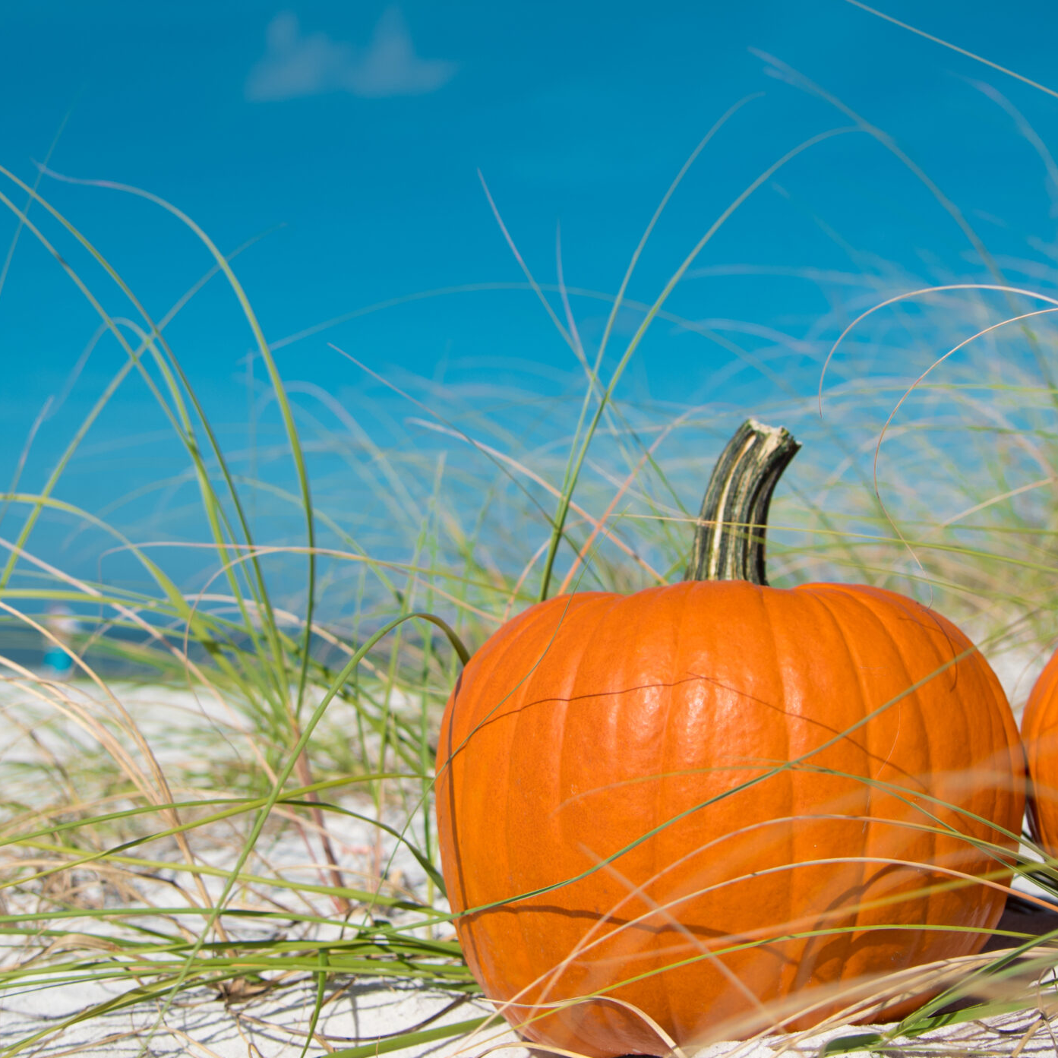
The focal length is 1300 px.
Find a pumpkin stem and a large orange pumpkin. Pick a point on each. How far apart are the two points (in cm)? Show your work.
Pumpkin stem: pixel (739, 504), depth ≈ 55.8 cm
Large orange pumpkin: pixel (724, 796), depth ≈ 45.5 cm
Gap across the image ≈ 11.1 cm
Depth gap = 55.8 - 45.5 = 10.3 cm
Total distance = sqrt(gap across the image^2 + depth gap^2) = sqrt(11.1^2 + 10.3^2) = 15.1 cm
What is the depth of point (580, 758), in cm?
47.5
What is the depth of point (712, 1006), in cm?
47.5
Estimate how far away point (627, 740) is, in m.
0.473
